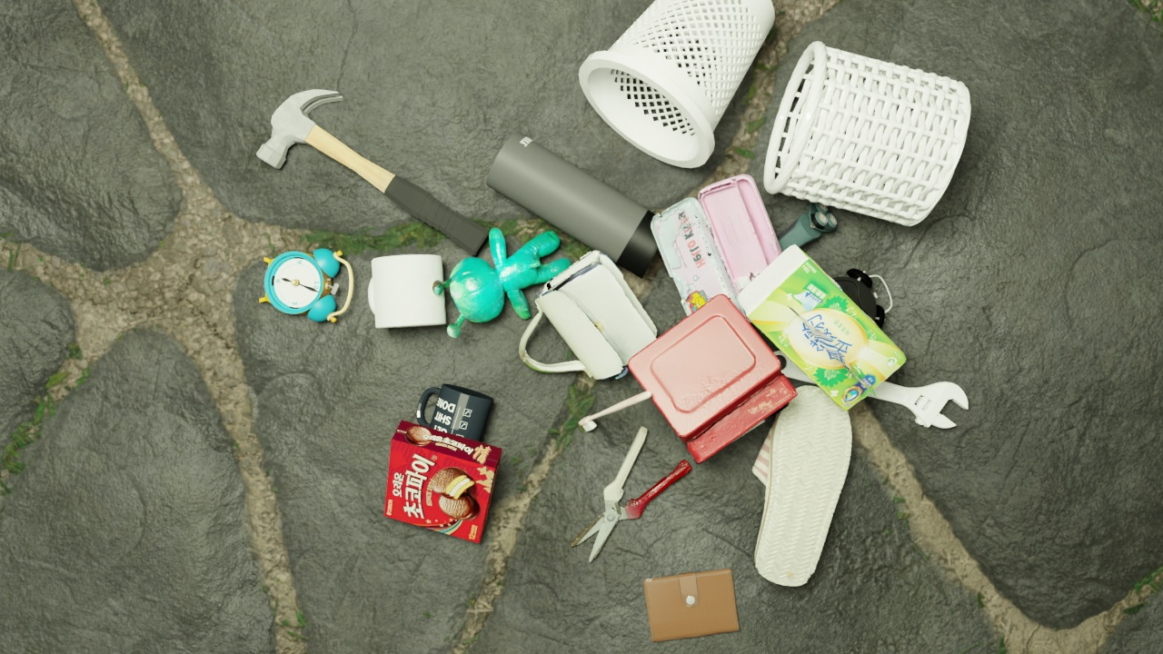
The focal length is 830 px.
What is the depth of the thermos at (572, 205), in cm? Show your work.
Opposite edges: (496, 154), (657, 251)
Real size parallel to the image plane ≈ 24.8 cm
Size in the image = √((657 − 496)² + (251 − 154)²) = 188 px
Depth = focal length × real size / size in the image = 830 × 24.8 / 188 = 109.5 cm
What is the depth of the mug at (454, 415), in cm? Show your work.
Opposite edges: (419, 400), (487, 421)
Real size parallel to the image plane ≈ 9.6 cm
Size in the image = √((487 − 419)² + (421 − 400)²) = 71 px
Depth = focal length × real size / size in the image = 830 × 9.6 / 71 = 112.2 cm
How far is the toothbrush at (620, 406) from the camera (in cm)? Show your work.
Opposite edges: (581, 427), (650, 392)
Real size parallel to the image plane ≈ 9.9 cm
Size in the image = √((650 − 581)² + (427 − 392)²) = 77 px
Depth = focal length × real size / size in the image = 830 × 9.9 / 77 = 106.7 cm
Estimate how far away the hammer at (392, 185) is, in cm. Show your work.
Opposite edges: (270, 134), (487, 231)
Real size parallel to the image plane ≈ 32.2 cm
Size in the image = √((487 − 270)² + (231 − 134)²) = 238 px
Depth = focal length × real size / size in the image = 830 × 32.2 / 238 = 112.3 cm
